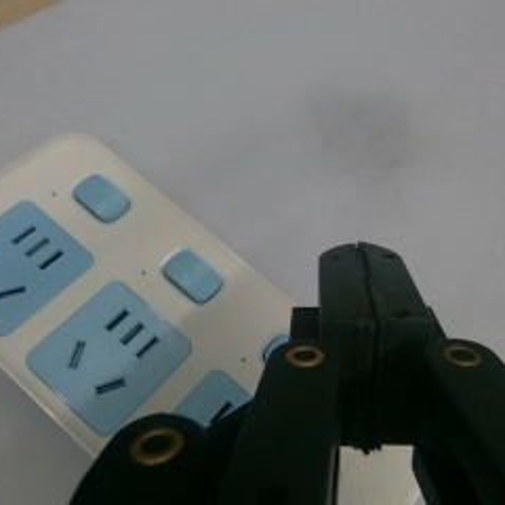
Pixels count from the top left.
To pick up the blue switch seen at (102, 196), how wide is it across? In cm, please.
I'd estimate 1.2 cm.
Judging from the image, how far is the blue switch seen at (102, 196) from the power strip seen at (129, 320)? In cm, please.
Best guess: 4.5 cm.
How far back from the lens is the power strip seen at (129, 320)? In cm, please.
Looks like 13.7 cm.
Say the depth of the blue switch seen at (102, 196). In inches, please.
About 6.0 in.
